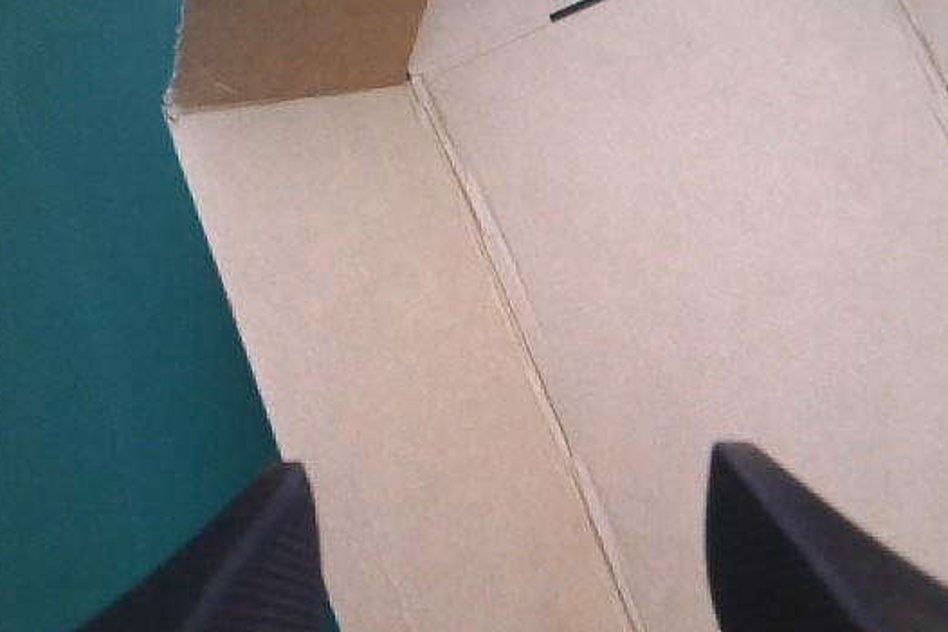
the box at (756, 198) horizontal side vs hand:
right
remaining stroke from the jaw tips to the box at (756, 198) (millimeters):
222
